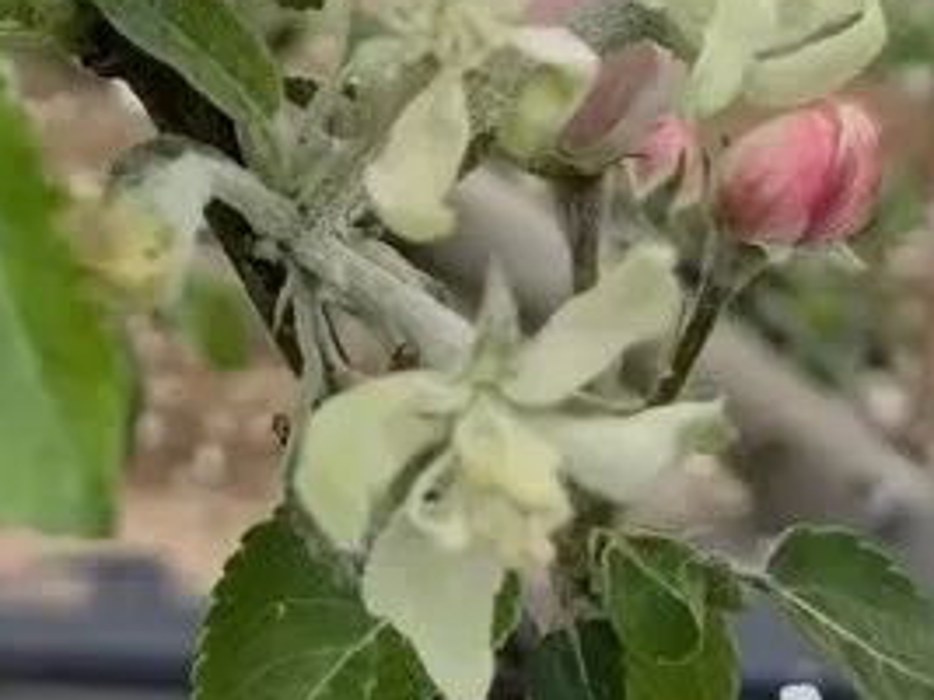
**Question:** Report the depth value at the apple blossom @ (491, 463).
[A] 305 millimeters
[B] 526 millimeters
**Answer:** A

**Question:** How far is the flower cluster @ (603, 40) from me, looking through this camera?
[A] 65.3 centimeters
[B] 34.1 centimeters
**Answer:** B

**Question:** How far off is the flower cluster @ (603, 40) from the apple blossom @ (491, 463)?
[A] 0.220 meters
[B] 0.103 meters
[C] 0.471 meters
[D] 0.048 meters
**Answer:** D

